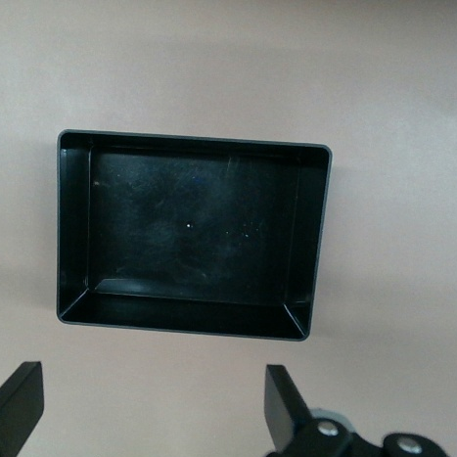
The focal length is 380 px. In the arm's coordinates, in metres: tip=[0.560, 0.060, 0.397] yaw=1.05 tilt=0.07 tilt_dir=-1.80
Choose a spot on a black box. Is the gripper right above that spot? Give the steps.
Black box: pixel (192, 236)
Spot straight below the gripper: (189, 239)
Offset right in the image ≈ 0.003 m
Offset up in the image ≈ 0.005 m
Image right, in the arm's axes = (cos(yaw), sin(yaw)) = (cos(1.05), sin(1.05)) = (0.498, 0.867)
Image up, in the arm's axes = (-sin(yaw), cos(yaw)) = (-0.867, 0.498)
Move = offset right × image right + offset up × image up = 0.003 × (0.498, 0.867) + 0.005 × (-0.867, 0.498) = (-0.003, 0.005) m
Goal = tip + move = (0.560, 0.060) + (-0.003, 0.005) = (0.557, 0.065) m
Length of the move = √((-0.003)² + 0.005²) = 0.006 m
Lined up (within 0.02 m)? 0.006 < 0.02, so yes
